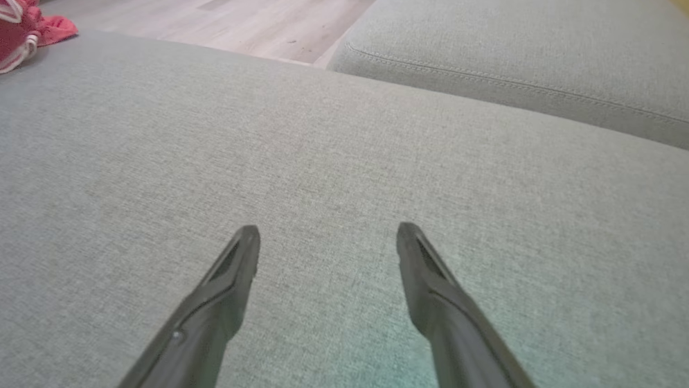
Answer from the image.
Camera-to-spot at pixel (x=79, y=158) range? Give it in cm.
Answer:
19.3
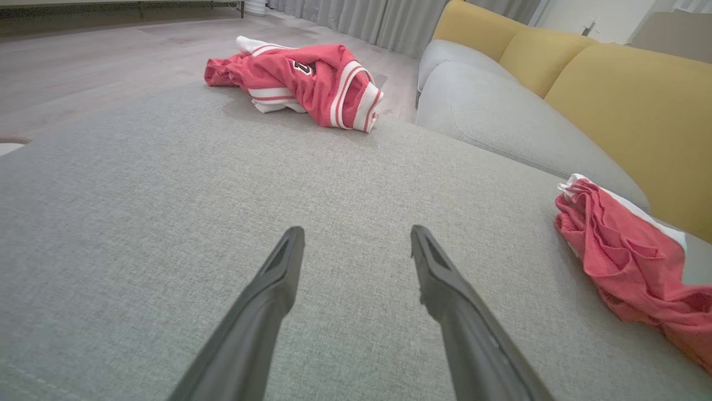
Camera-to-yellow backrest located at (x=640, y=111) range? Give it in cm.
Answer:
80.3
